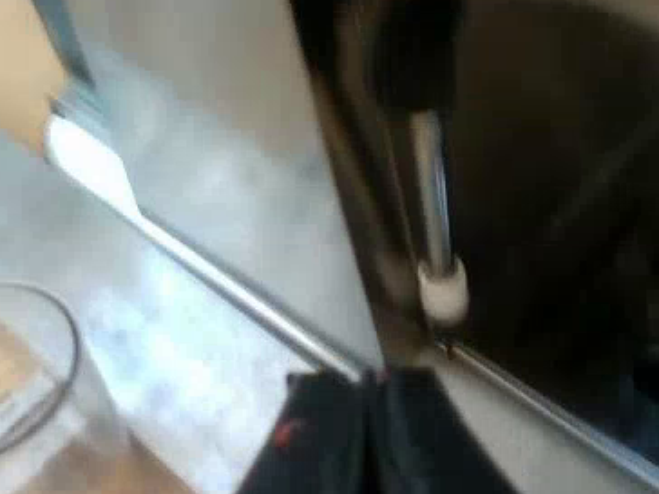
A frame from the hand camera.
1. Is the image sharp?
No, it is quite blurry.
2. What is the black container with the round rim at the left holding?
That container is clear, not black.
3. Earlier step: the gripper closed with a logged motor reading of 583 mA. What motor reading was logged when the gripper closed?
583 mA
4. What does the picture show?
A blurry close-up of a dark gripper tip near a thin metal rod on a pale surface, with a clear round-rimmed container at the left and a metal tube with a whitish tip against a dark glossy panel.
5. how far apart the point @ column 433, row 205 and the point at column 134, row 187
Give it in inches. No need to be exact.
About 5 inches
